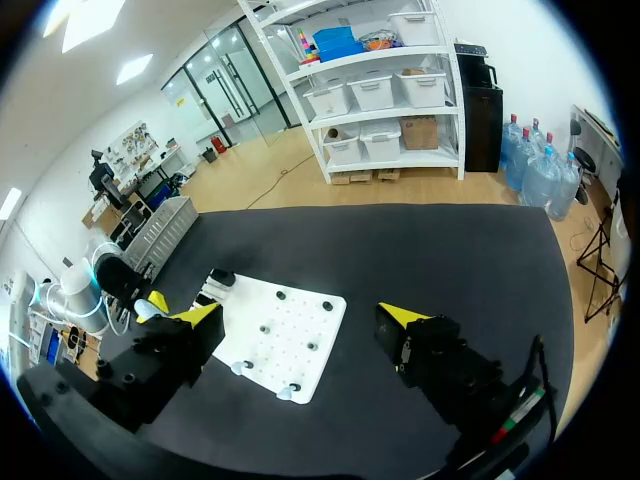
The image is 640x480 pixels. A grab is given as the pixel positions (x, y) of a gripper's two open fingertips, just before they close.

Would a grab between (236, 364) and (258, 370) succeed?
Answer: Yes

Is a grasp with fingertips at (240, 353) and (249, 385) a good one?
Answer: Yes

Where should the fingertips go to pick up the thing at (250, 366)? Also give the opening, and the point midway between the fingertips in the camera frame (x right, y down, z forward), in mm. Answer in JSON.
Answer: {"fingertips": [[238, 351], [257, 386]], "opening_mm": 65, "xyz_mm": [-86, 192, 247]}

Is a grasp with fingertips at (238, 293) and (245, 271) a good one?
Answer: No

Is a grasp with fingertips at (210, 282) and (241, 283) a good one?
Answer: Yes

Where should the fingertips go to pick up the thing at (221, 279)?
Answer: [[221, 290], [231, 270]]

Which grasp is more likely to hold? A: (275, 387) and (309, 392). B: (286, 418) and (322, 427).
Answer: A

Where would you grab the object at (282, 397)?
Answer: [[279, 387], [305, 394]]

